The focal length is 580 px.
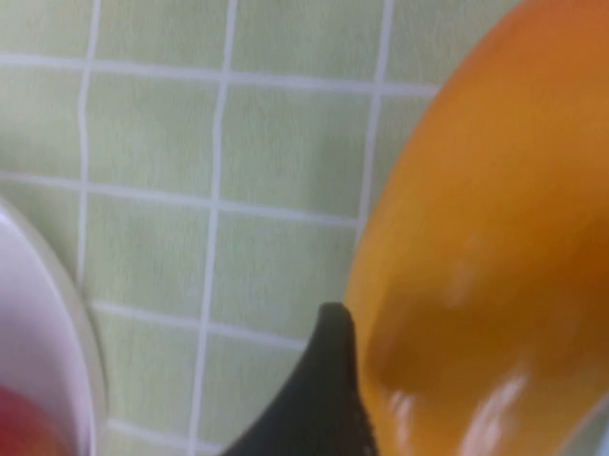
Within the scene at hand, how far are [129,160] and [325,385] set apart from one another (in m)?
0.178

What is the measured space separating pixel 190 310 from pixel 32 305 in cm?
7.3

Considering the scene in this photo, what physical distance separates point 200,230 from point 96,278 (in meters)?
0.048

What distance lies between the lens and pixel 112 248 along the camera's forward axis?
23.7 centimetres

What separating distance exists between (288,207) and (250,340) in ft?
0.173

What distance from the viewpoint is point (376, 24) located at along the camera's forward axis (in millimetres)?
207

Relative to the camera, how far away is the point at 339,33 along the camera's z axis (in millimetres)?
211

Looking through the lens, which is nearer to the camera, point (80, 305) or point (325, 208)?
point (325, 208)

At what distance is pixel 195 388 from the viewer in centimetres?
22.2

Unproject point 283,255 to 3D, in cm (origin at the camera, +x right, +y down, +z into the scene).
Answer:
(-0.8, 1.0, 21.8)

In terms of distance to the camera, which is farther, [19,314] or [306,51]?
[19,314]

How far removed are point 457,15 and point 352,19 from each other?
36 mm

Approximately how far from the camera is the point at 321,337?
98mm

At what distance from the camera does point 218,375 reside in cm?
22.4

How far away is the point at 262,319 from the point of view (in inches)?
8.66

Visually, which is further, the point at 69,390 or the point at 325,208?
the point at 69,390

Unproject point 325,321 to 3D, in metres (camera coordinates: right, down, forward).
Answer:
(0.004, 0.017, 0.105)

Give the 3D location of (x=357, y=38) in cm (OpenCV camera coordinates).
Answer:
(1.9, -6.7, 20.9)

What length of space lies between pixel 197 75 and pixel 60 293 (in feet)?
0.346

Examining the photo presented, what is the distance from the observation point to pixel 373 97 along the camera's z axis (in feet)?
0.683

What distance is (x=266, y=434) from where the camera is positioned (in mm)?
70
